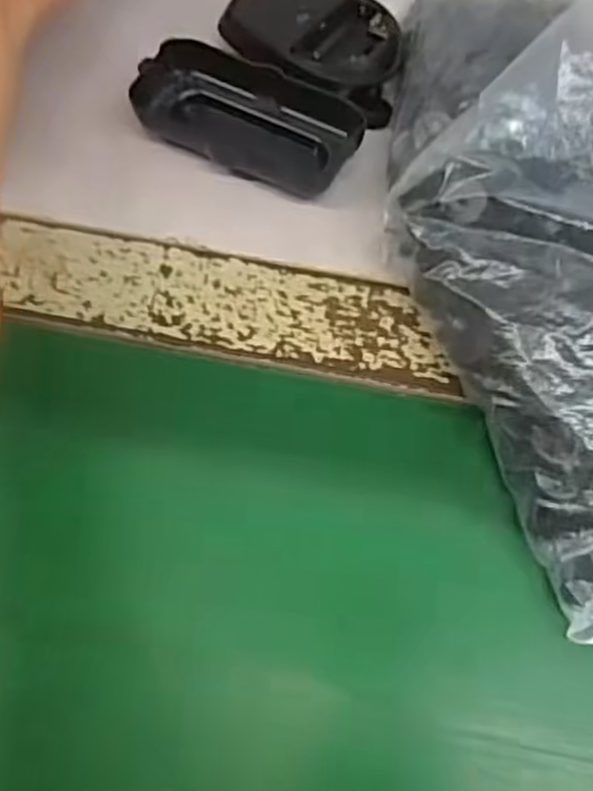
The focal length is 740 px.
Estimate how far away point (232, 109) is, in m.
0.351
